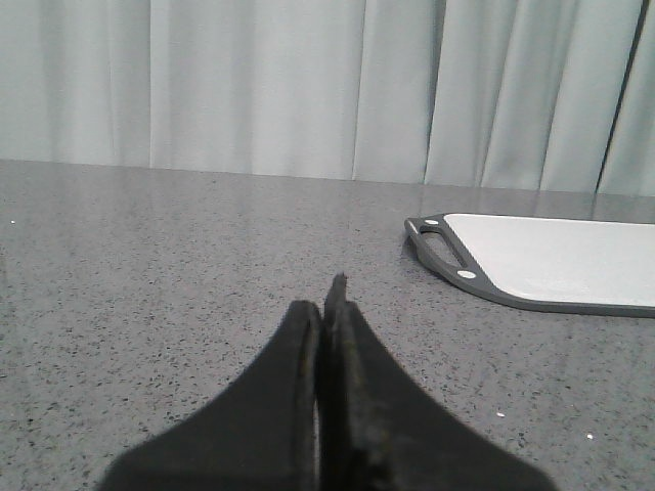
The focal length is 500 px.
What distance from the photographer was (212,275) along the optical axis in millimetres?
419

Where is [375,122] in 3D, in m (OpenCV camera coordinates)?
(0.072, -0.155, 0.773)

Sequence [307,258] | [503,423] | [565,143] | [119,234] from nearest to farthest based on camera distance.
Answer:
[503,423], [307,258], [119,234], [565,143]

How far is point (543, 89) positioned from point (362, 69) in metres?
0.283

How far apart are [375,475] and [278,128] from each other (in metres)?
0.739

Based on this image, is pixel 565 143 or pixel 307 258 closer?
pixel 307 258

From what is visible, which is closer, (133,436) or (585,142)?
(133,436)

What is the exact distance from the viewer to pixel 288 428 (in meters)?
0.066

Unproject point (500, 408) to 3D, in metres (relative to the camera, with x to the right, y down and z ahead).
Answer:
(0.094, 0.101, 0.276)

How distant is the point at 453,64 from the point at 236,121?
336 millimetres

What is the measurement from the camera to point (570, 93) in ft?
2.537

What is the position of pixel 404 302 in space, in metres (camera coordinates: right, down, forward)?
(0.060, 0.062, 0.392)

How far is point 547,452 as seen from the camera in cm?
24.5

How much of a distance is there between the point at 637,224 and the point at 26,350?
65.8cm

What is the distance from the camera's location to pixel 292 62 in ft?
2.433

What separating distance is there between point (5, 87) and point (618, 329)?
0.829 meters

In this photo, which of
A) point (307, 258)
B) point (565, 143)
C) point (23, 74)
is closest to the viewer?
point (307, 258)

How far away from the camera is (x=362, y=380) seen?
0.083 metres

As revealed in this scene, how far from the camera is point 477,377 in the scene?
11.89 inches

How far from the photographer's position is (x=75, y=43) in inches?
28.51

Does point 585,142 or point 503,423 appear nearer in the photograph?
point 503,423

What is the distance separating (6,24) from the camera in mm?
712

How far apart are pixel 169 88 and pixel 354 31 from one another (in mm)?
285
